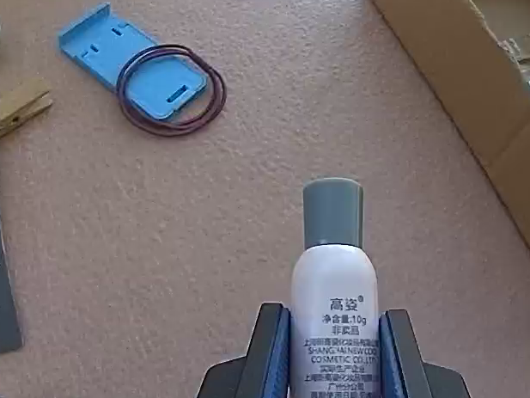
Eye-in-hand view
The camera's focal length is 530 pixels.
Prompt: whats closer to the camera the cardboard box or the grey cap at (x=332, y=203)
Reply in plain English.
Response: The grey cap sits closer.

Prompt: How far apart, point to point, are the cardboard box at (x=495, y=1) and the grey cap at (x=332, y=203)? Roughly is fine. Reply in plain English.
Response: Around 30 cm.

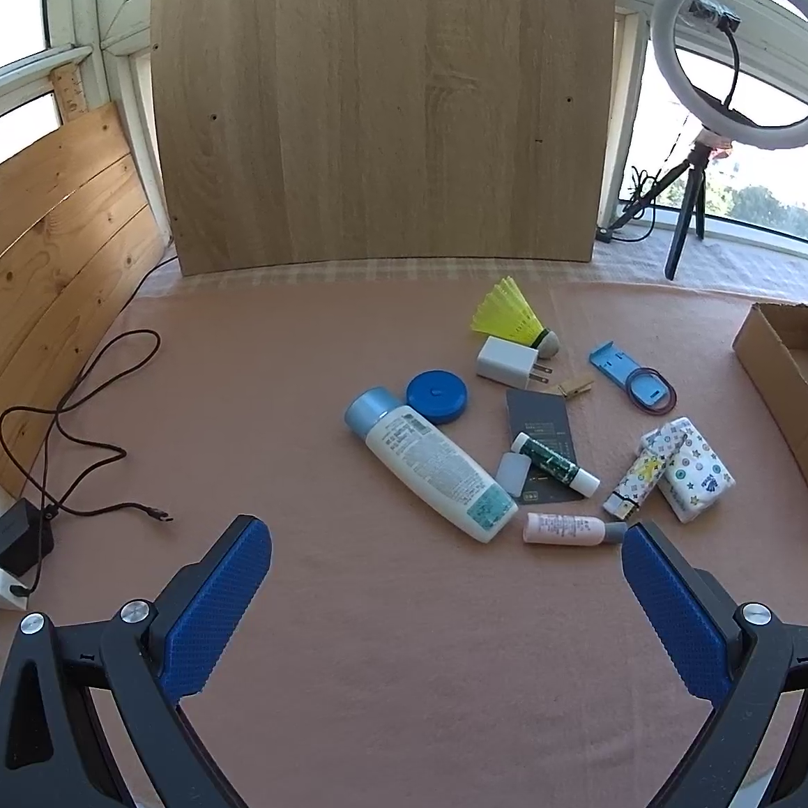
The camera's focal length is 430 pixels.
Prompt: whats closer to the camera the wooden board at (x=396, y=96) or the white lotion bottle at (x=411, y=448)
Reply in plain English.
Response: The white lotion bottle sits closer.

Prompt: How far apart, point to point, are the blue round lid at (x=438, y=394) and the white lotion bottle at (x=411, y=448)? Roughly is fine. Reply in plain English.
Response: Around 6 cm.

